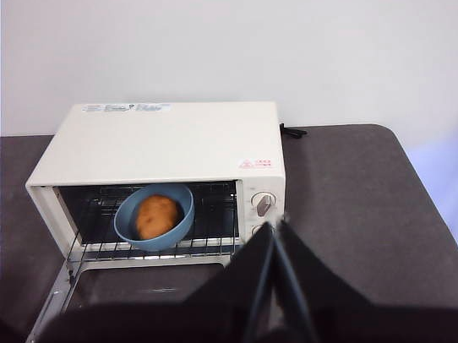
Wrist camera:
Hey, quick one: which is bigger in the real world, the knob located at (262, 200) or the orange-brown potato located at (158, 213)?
The orange-brown potato.
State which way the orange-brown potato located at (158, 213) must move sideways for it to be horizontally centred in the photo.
Right.
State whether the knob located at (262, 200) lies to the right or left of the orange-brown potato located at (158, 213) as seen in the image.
Right.
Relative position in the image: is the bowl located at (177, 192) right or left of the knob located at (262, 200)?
Left.
